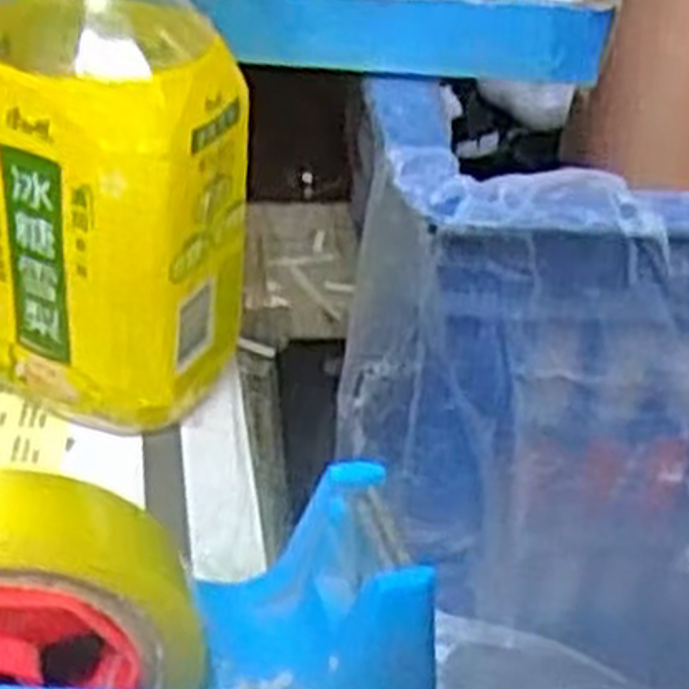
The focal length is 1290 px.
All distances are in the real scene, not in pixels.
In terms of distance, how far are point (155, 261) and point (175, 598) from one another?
16.2 cm

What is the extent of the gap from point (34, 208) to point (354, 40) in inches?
5.96

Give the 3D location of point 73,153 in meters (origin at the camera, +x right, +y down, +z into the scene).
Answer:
(-0.086, -0.061, 0.404)

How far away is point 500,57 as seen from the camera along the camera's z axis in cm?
50.8

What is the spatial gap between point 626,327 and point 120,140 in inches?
7.66

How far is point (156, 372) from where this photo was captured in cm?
45.5

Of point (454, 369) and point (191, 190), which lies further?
point (454, 369)

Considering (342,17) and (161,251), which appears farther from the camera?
(342,17)

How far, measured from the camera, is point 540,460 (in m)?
0.513

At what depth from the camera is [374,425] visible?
51.4 centimetres

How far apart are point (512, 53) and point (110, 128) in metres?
0.181

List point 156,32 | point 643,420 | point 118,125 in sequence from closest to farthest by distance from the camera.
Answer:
1. point 118,125
2. point 156,32
3. point 643,420

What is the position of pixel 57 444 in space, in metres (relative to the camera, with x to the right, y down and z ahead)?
(-0.108, 0.037, 0.477)

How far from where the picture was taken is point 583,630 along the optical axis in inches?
23.27

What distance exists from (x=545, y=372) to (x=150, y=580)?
8.88 inches

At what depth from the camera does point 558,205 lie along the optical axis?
1.438 feet

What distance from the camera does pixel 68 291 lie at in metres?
0.437

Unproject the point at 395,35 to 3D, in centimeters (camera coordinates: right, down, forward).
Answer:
(1.9, -12.0, 50.2)

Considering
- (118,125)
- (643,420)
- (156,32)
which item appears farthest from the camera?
(643,420)

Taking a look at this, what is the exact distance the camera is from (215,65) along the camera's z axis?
1.370 feet

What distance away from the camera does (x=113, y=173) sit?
40.4 centimetres

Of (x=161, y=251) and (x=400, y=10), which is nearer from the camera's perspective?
(x=161, y=251)

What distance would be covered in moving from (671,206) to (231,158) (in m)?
0.150
